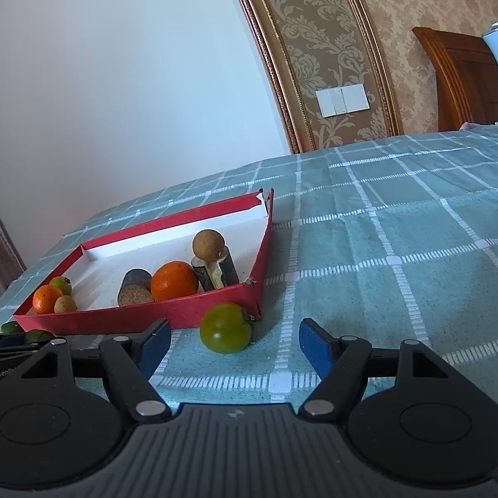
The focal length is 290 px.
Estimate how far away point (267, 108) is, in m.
0.855
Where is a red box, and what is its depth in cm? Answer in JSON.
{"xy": [184, 312], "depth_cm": 20.9}
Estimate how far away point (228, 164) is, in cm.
93.3
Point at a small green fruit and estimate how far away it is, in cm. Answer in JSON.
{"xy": [62, 282], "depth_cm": 32.9}
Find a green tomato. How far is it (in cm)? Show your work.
Pixel: (224, 327)
Opposite edges: (200, 328), (251, 328)
Apparent span = 251 - 200 = 51 px
Physical span ≈ 3.3 cm
Depth = focal length · physical span / apparent span = 290 · 3.3 / 51 = 18.8 cm
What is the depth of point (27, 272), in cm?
55.5
